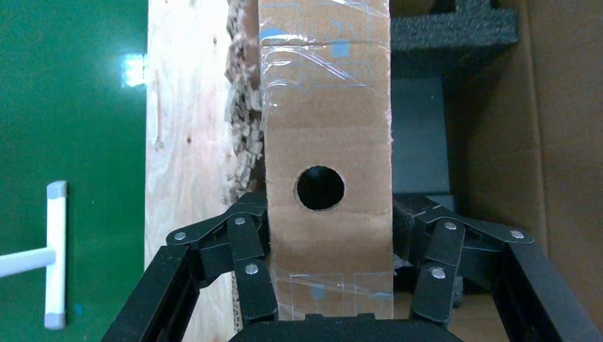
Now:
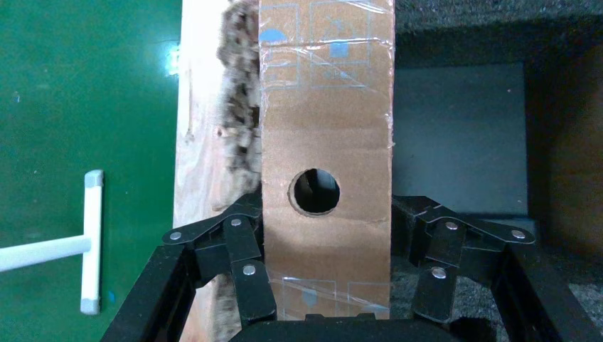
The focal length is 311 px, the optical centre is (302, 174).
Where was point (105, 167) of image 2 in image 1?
[69, 178]
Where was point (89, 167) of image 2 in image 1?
[51, 177]
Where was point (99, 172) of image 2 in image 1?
[62, 182]
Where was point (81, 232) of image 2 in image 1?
[44, 244]
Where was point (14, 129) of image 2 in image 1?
out of view
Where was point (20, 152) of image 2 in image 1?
out of view
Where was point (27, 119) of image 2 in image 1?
out of view
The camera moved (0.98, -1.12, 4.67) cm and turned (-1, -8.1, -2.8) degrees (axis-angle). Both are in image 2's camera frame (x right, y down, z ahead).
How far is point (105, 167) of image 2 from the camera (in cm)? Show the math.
In image 1: (69, 178)
Lens distortion: small
Without the rotation = (69, 178) rotated by (1, 8.1, 2.8) degrees = (132, 163)
Shift in x = 132 - 105 = 27 px
Pixels from centre = 132 - 302 = -170 px
Depth = (focal length × move right - pixels from centre × move ahead) / shift = (311 × 0.98 - (-170) × 4.67) / 27 = (304.78 - (-793.9)) / 27 = 1098.68 / 27 = 40.7 cm
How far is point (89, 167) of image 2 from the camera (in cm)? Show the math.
In image 1: (51, 177)
Lens distortion: small
Without the rotation = (51, 177) rotated by (1, 8.1, 2.8) degrees = (117, 161)
Shift in x = 117 - 89 = 28 px
Pixels from centre = 117 - 302 = -185 px
Depth = (focal length × move right - pixels from centre × move ahead) / shift = (311 × 0.98 - (-185) × 4.67) / 28 = (304.78 - (-863.95)) / 28 = 1168.73 / 28 = 41.7 cm
